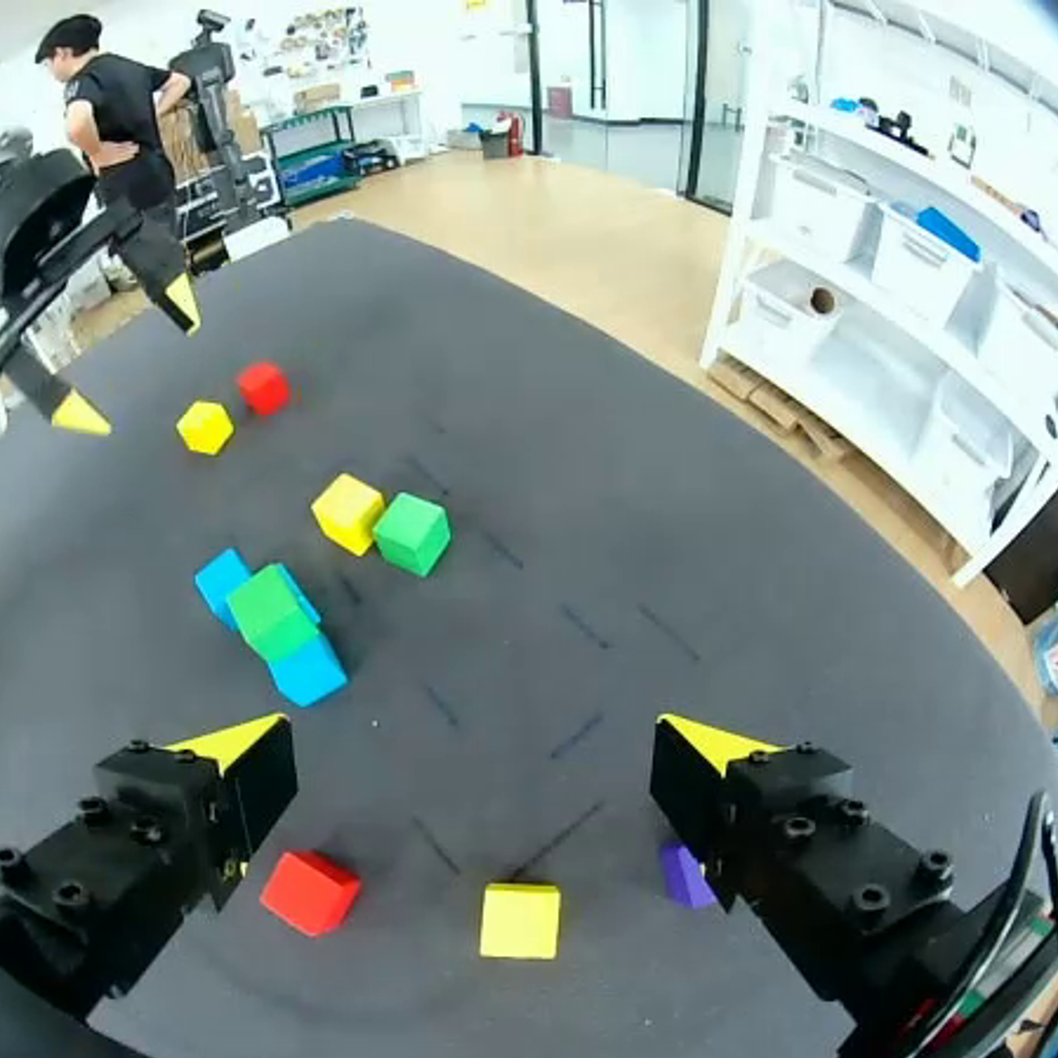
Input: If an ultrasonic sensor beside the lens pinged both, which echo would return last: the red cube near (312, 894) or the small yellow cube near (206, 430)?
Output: the small yellow cube
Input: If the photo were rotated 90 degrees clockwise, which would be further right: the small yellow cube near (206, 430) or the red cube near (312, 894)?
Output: the small yellow cube
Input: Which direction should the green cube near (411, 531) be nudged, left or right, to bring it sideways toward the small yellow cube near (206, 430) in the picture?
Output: left
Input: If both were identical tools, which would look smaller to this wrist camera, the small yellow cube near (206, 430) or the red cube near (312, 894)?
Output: the small yellow cube
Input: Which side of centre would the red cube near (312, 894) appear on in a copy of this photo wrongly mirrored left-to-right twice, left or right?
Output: left
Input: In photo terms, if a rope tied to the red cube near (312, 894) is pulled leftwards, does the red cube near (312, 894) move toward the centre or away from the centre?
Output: away from the centre
